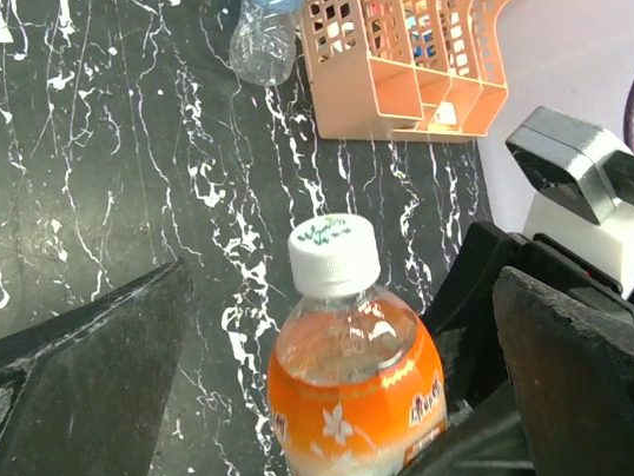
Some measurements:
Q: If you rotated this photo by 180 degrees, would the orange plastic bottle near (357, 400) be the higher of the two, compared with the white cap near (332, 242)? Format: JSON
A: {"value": "yes"}
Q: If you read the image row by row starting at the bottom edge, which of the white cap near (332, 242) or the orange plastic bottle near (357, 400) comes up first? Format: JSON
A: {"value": "the orange plastic bottle"}
